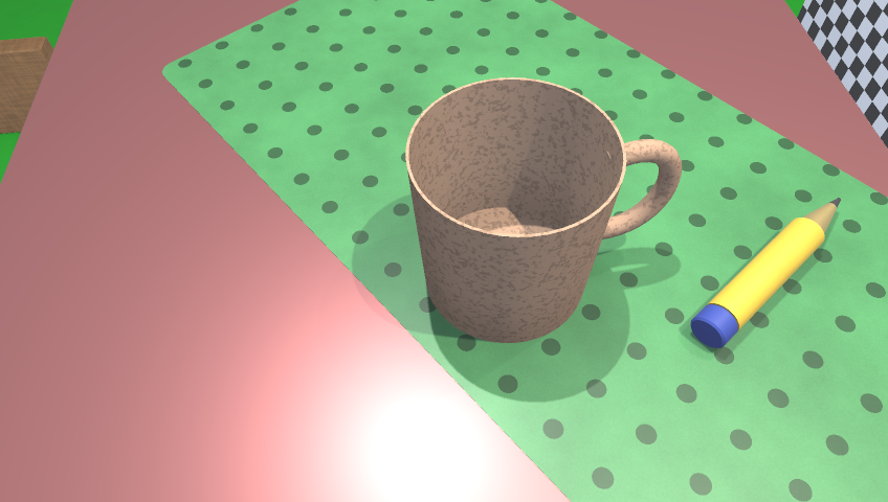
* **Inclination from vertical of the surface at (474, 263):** 2°
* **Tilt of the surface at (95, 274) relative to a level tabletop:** 0°
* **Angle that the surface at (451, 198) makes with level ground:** 88°
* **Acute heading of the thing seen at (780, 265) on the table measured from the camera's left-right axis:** 42°
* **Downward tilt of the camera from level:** 54°
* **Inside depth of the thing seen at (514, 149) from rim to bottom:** 84 millimetres
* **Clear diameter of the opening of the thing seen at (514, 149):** 85 millimetres
